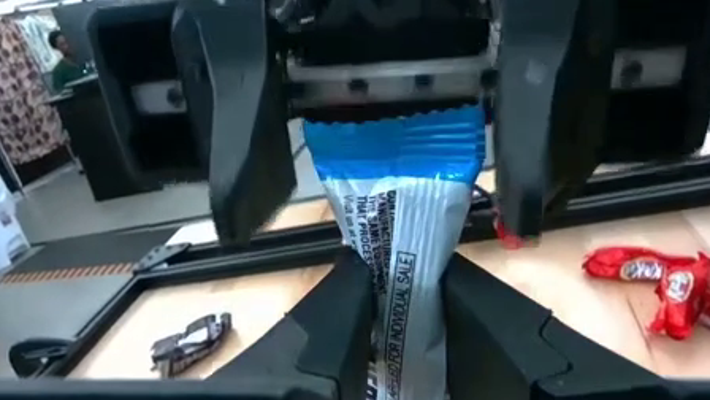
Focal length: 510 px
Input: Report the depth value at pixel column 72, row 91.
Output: 400.4 centimeters
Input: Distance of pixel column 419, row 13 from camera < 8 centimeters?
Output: no
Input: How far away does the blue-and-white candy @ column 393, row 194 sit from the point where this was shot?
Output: 8.7 centimeters
